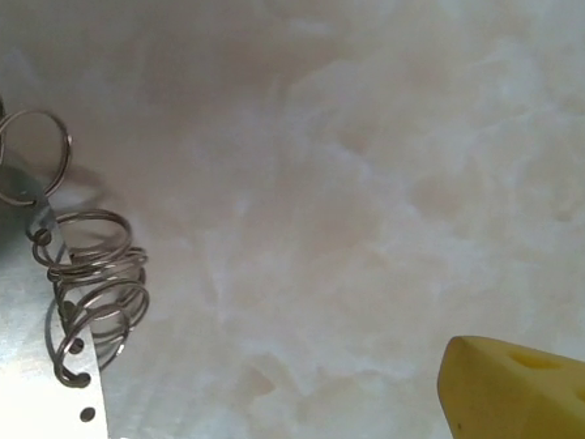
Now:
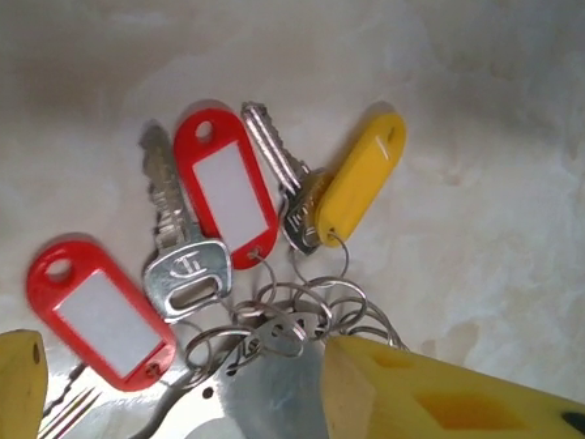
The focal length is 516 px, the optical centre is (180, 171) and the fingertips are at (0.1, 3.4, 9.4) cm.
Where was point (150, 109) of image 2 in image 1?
[310, 99]
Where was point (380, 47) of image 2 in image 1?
[497, 80]
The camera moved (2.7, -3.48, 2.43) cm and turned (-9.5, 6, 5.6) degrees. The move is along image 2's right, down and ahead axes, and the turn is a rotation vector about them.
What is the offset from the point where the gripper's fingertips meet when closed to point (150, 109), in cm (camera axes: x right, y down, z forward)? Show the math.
Same point in image 1: (310, 99)
Lens distortion: small
Without the rotation = (310, 99) rotated by (9.5, -6, -5.6) degrees = (246, 1)
Parallax in y = 1 - 109 = -108 px
Pixels from centre = 1 - 171 = -170 px
Depth = (focal length * move down - pixels from centre * move ahead) / parallax = (516 * (-3.48) - (-170) * 2.43) / (-108) = (-1795.68 - (-413.1)) / (-108) = -1382.58 / (-108) = 12.8 cm
Right of the camera = (x - centre x) * depth / focal length = (150 - 180) * 12.8 / 516 = -0.7 cm
Down from the camera = (y - centre y) * depth / focal length = (109 - 171) * 12.8 / 516 = -1.5 cm
Offset = (right, down, depth) - fingertips = (-0.7, -1.5, 12.8) - (0.1, 3.4, 9.4) = (-0.8, -4.9, 3.4) cm
If I closed now, would that point be between the fingertips? no
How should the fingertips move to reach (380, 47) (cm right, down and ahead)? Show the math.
Same point in image 1: (497, 80)
Lens distortion: small
Without the rotation = (497, 80) rotated by (9.5, -6, -5.6) degrees = (426, -32)
Parallax in y = -32 - 47 = -79 px
Pixels from centre = -32 - 171 = -203 px
Depth = (focal length * move down - pixels from centre * move ahead) / parallax = (516 * (-3.48) - (-203) * 2.43) / (-79) = (-1795.68 - (-493.29)) / (-79) = -1302.39 / (-79) = 16.5 cm
Right of the camera = (x - centre x) * depth / focal length = (380 - 180) * 16.5 / 516 = 6.4 cm
Down from the camera = (y - centre y) * depth / focal length = (47 - 171) * 16.5 / 516 = -4.0 cm
Offset = (right, down, depth) - fingertips = (6.4, -4.0, 16.5) - (0.1, 3.4, 9.4) = (6.3, -7.4, 7.1) cm
If I closed now, would that point be between the fingertips? no
